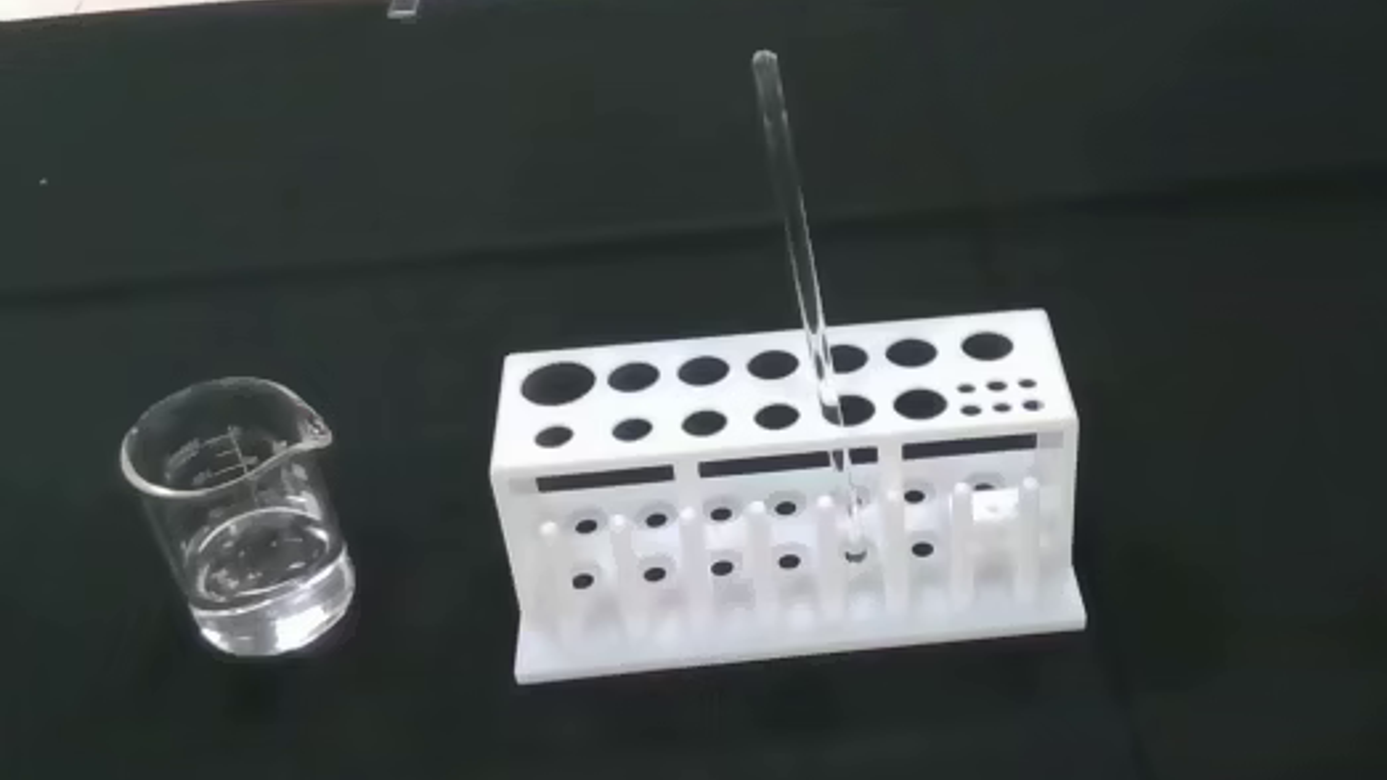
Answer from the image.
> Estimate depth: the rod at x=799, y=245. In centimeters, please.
58.6
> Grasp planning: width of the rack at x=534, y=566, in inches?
5.1
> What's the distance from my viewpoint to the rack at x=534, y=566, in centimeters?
64.4
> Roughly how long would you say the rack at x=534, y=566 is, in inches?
8.9
